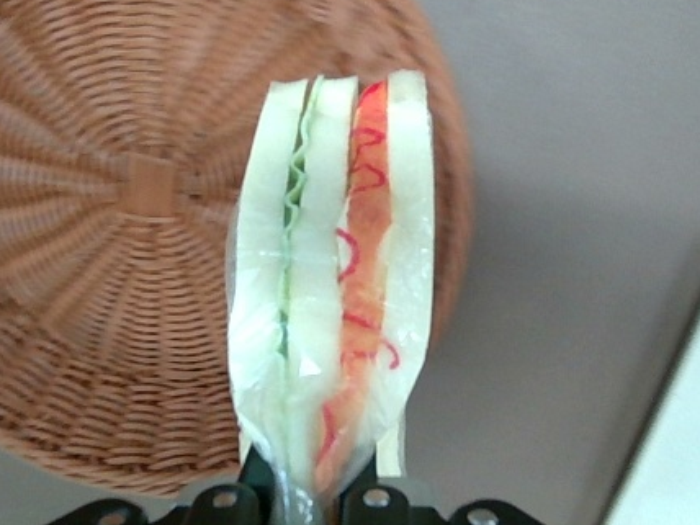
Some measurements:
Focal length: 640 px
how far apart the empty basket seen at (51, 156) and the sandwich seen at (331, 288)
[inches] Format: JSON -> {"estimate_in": 8.7}
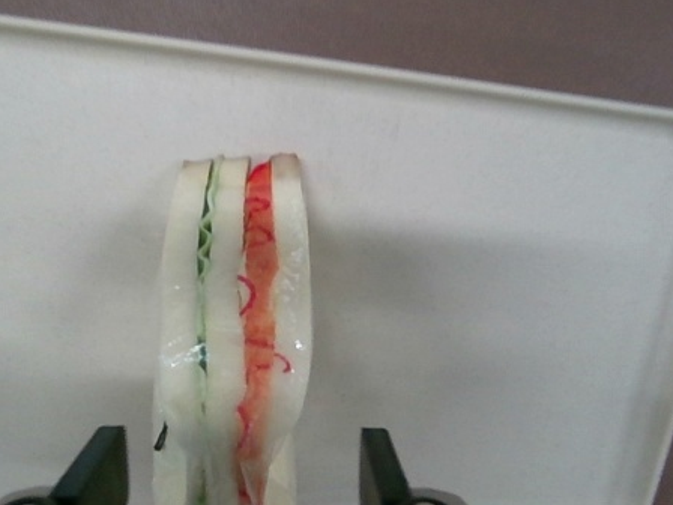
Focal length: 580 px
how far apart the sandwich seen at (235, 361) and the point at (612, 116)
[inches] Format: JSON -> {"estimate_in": 7.1}
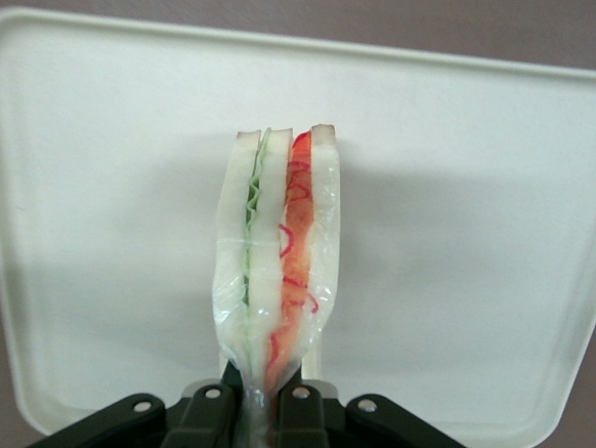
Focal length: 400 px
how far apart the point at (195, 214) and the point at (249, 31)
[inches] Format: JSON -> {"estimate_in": 4.1}
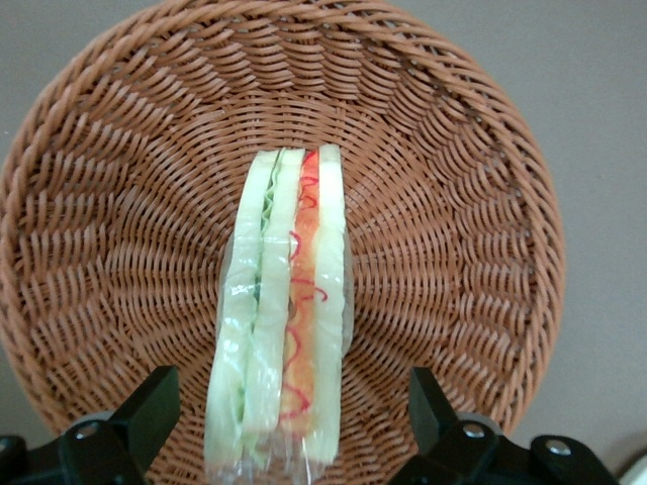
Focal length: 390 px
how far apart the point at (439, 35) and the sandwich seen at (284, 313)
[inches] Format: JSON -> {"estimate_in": 5.6}
